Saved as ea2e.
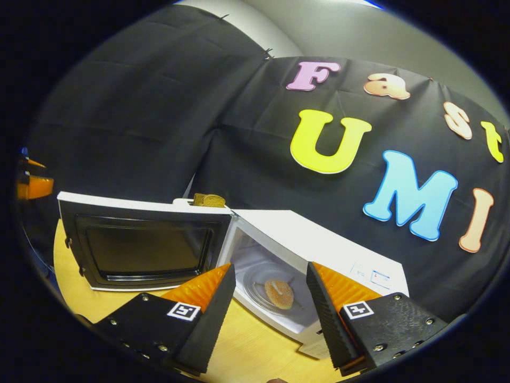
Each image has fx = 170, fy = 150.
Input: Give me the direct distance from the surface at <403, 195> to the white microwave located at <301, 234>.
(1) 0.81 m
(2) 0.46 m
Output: 2
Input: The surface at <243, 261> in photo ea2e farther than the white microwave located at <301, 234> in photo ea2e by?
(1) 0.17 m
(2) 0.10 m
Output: 2
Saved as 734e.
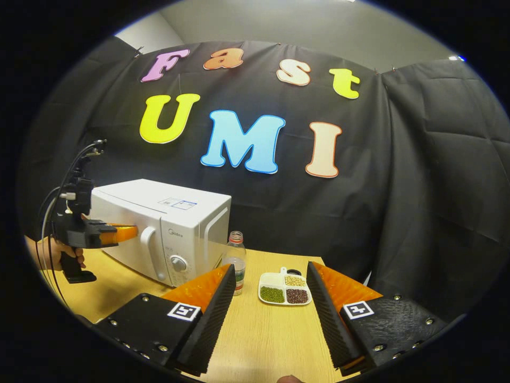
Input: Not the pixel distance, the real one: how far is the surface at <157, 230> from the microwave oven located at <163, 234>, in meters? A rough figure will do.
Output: 0.02 m
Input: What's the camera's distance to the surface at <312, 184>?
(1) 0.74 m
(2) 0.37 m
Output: 1
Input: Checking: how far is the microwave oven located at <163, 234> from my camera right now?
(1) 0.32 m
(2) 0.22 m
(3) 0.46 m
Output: 1
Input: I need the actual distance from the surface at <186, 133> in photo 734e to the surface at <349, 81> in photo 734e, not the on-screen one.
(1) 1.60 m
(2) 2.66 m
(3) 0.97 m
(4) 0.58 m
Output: 3
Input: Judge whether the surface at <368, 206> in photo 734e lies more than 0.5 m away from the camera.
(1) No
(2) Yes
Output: 2
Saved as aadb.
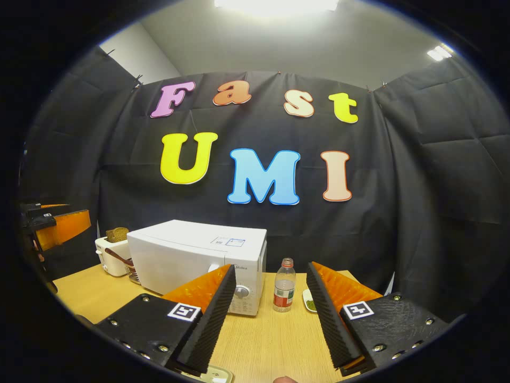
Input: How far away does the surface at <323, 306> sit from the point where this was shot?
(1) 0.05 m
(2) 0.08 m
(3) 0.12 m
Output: 2
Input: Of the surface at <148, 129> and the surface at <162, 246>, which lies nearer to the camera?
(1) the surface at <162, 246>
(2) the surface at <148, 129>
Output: 1
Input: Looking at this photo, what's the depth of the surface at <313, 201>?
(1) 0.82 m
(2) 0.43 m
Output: 1
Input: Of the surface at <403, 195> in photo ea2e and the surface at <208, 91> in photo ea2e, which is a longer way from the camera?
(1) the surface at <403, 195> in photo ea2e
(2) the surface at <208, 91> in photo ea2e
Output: 2
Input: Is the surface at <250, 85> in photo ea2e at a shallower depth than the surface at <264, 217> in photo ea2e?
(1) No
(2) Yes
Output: 1
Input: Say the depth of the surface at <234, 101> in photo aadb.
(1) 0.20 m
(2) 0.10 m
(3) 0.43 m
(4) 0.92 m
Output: 4
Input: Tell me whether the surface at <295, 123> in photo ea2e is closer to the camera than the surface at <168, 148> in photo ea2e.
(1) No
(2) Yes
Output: 2
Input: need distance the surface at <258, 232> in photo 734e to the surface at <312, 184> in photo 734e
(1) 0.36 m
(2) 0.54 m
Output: 1
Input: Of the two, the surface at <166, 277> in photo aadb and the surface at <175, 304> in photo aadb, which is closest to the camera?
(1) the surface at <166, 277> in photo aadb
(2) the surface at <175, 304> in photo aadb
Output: 2
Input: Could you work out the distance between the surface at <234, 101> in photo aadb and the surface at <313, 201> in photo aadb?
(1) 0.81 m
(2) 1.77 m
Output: 1
